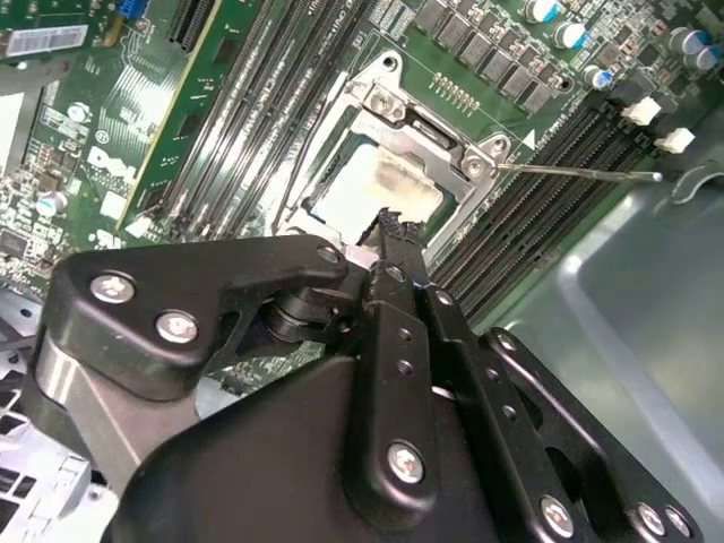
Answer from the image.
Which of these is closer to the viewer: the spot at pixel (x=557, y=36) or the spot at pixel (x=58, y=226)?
The spot at pixel (x=557, y=36)

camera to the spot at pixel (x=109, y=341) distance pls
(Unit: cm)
About 6 cm

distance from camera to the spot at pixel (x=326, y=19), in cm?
About 16 cm

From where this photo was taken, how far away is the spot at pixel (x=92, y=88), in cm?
About 17 cm

